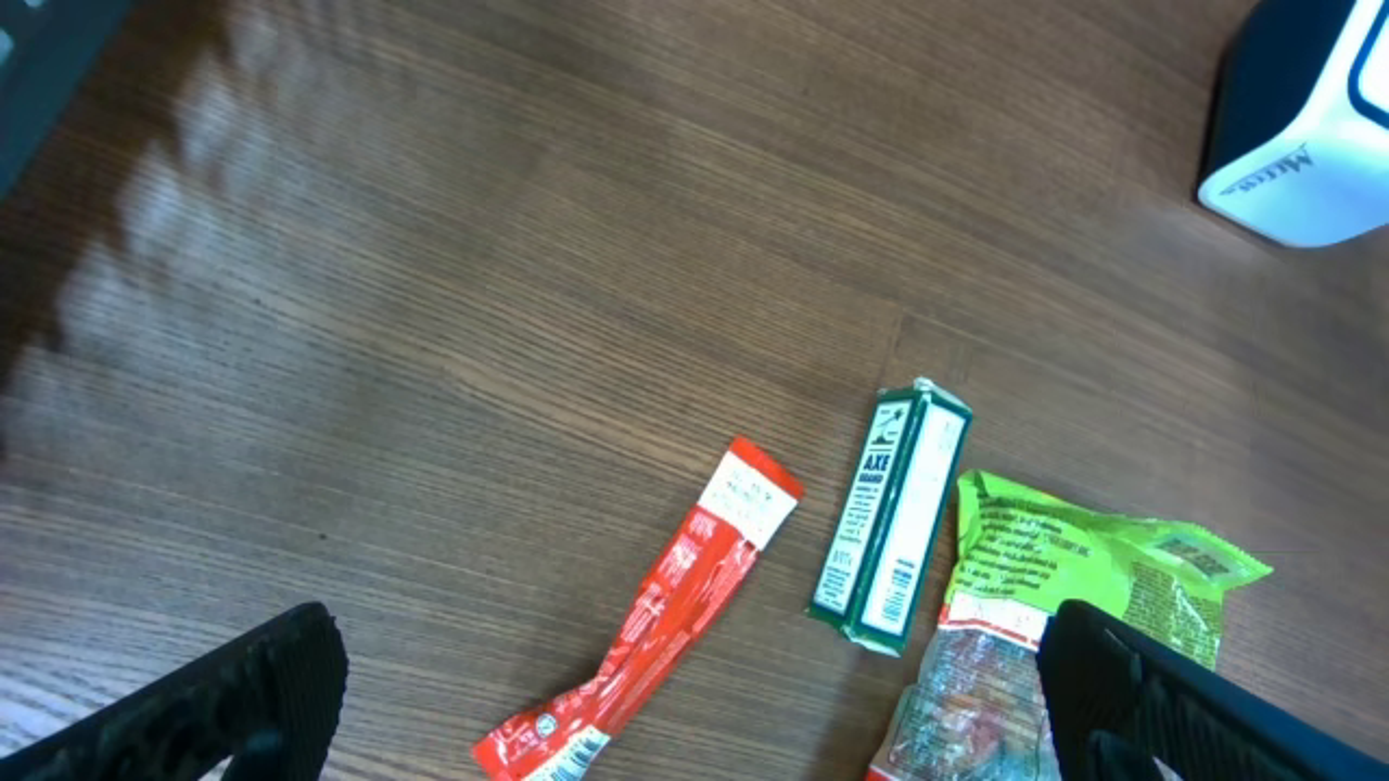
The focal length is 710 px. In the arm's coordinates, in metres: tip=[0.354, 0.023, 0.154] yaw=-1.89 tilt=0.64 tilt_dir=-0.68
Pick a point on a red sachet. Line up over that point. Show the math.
Red sachet: pixel (548, 740)
Going straight down, the gripper lands at: (572, 545)
Error right in the picture ≈ -0.007 m
Error up in the picture ≈ -0.065 m
Picture right, in the arm's axes = (cos(yaw), sin(yaw)) = (cos(-1.89), sin(-1.89)) = (-0.314, -0.949)
Picture up, in the arm's axes = (-sin(yaw), cos(yaw)) = (0.949, -0.314)
Move = error right × picture right + error up × picture up = -0.007 × (-0.314, -0.949) + (-0.065) × (0.949, -0.314) = (-0.059, 0.027) m
New position = tip + move = (0.354, 0.023) + (-0.059, 0.027) = (0.295, 0.050) m
Distance to move = √((-0.059)² + 0.027²) = 0.065 m
Already lined up (within 0.02 m)? 0.065 ≥ 0.02, so no
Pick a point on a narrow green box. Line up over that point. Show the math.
Narrow green box: pixel (864, 597)
Going straight down, the gripper lands at: (572, 545)
Error right in the picture ≈ 0.101 m
Error up in the picture ≈ -0.017 m
Picture right, in the arm's axes = (cos(yaw), sin(yaw)) = (cos(-1.89), sin(-1.89)) = (-0.314, -0.949)
Picture up, in the arm's axes = (-sin(yaw), cos(yaw)) = (0.949, -0.314)
Move = error right × picture right + error up × picture up = 0.101 × (-0.314, -0.949) + (-0.017) × (0.949, -0.314) = (-0.048, -0.091) m
New position = tip + move = (0.354, 0.023) + (-0.048, -0.091) = (0.306, -0.068) m
Distance to move = √((-0.048)² + (-0.091)²) = 0.103 m
Already lined up (within 0.02 m)? 0.103 ≥ 0.02, so no
